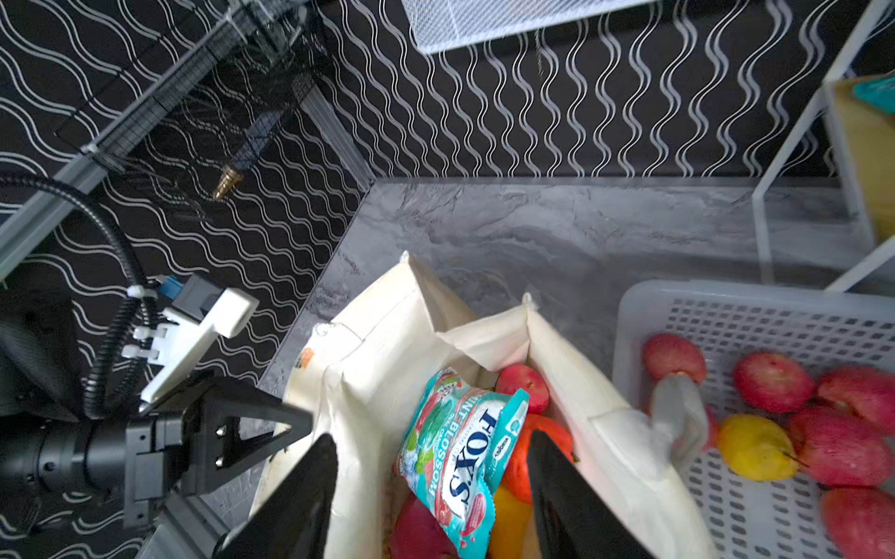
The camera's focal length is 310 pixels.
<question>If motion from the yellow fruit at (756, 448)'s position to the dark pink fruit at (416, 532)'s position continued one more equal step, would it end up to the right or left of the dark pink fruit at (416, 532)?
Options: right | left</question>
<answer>left</answer>
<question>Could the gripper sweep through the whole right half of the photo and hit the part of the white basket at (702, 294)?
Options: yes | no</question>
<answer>yes</answer>
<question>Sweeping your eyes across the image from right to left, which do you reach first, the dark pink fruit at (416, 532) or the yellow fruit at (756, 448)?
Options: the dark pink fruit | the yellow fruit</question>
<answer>the yellow fruit</answer>
